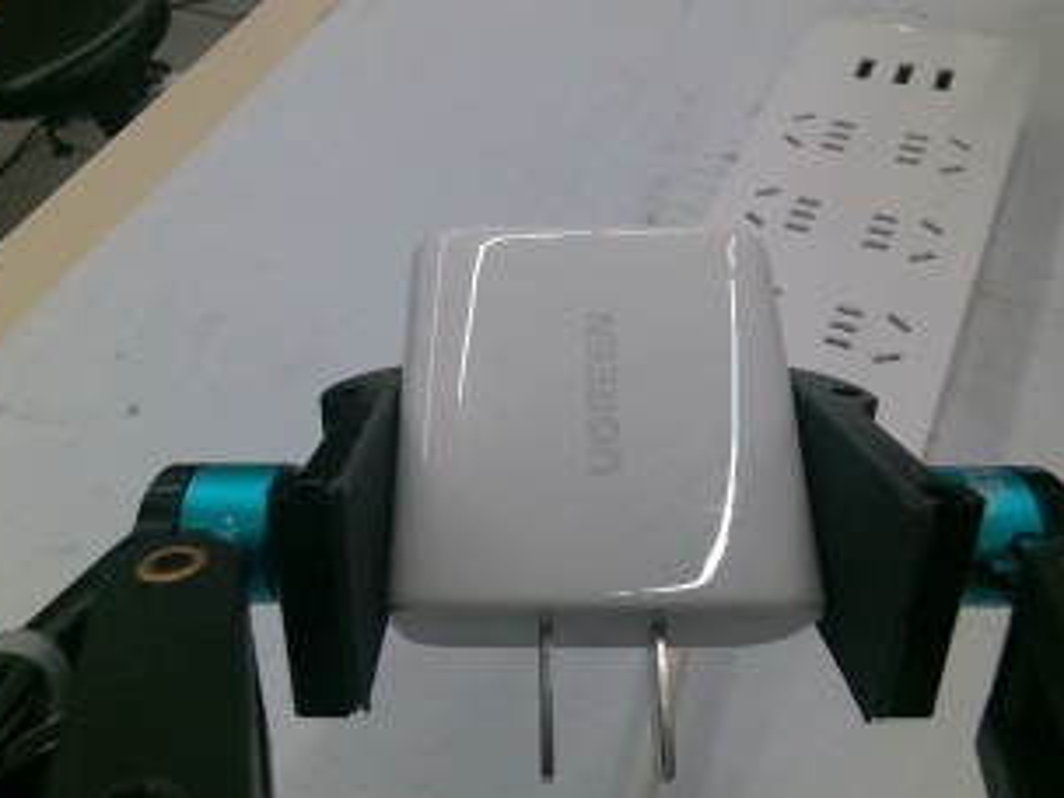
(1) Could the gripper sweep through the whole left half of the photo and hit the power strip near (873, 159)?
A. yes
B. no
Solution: B
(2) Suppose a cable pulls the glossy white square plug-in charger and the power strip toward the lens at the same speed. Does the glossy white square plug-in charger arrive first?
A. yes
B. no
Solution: A
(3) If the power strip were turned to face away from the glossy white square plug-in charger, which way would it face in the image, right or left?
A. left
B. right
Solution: B
